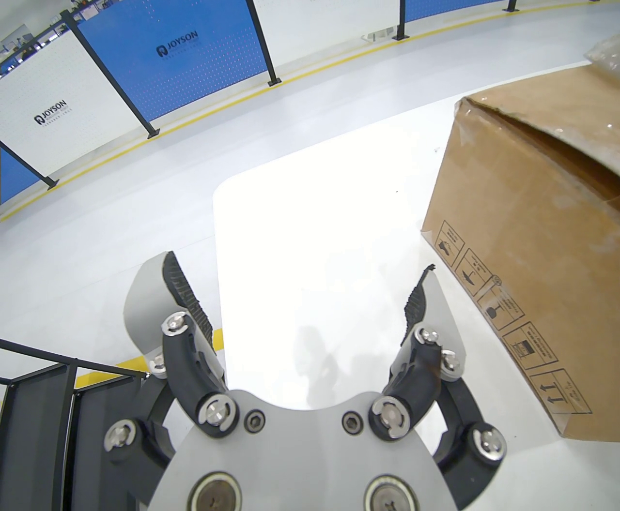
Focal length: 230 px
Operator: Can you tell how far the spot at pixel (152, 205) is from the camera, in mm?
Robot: 1730 mm, roughly.
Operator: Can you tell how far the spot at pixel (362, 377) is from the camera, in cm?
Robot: I'd say 23.0 cm.
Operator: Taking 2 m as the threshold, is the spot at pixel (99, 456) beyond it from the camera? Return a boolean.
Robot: False
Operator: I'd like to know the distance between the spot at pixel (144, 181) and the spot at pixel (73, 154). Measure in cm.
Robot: Estimated: 123.8 cm.
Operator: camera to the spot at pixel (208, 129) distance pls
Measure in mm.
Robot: I'd estimate 2135 mm.
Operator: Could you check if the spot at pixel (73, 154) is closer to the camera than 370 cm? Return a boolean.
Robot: True
